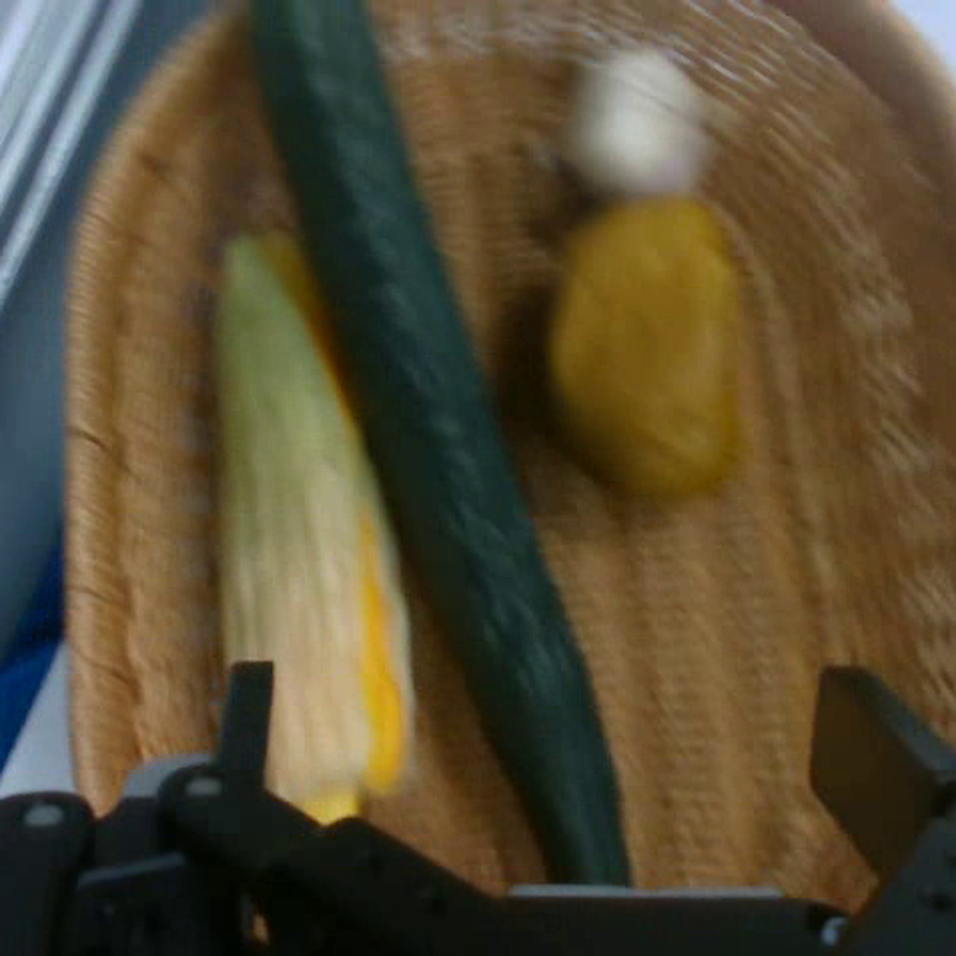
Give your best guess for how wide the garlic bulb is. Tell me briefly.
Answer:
roughly 4.2 cm
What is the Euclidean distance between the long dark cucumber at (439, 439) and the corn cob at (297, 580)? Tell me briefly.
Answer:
About 5.8 cm.
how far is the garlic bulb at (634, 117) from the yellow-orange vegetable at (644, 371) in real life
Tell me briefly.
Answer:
~8.3 cm
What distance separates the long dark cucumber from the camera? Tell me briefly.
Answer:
Its depth is about 34.0 cm.
